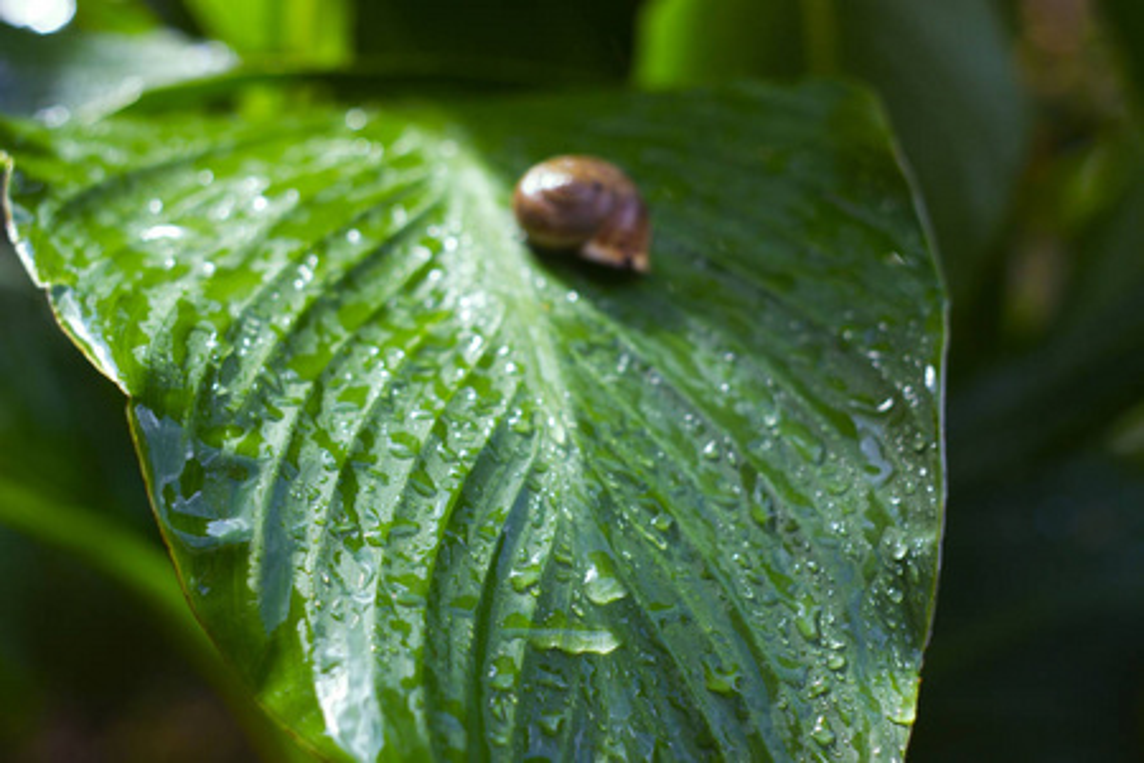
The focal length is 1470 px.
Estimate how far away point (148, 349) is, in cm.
21.9
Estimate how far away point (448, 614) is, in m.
0.201
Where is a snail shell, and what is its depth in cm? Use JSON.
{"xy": [585, 212], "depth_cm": 25.2}
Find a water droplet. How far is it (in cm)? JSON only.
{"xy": [573, 637], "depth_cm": 20.0}
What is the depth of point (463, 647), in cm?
19.9
